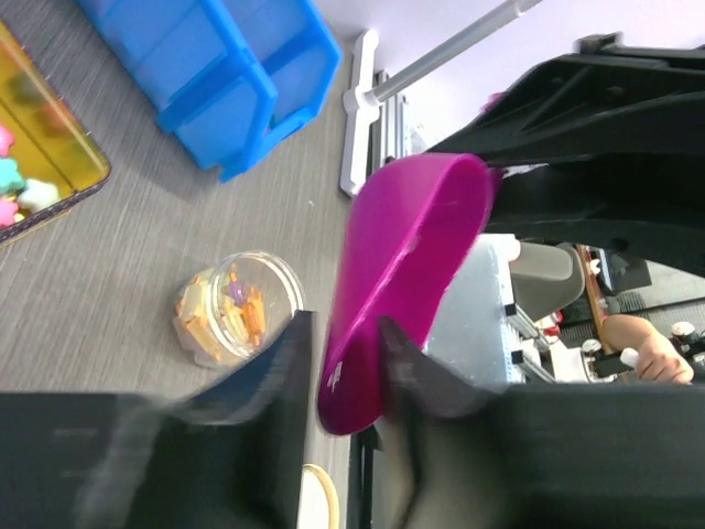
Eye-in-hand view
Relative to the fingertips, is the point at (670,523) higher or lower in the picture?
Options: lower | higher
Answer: lower
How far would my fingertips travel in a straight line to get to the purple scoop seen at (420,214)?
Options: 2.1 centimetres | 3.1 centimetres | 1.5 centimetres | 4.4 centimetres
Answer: 4.4 centimetres
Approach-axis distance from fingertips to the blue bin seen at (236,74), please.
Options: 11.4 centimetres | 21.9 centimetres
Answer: 21.9 centimetres
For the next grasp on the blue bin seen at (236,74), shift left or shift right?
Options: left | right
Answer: left
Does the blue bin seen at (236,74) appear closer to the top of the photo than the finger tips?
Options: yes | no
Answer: yes
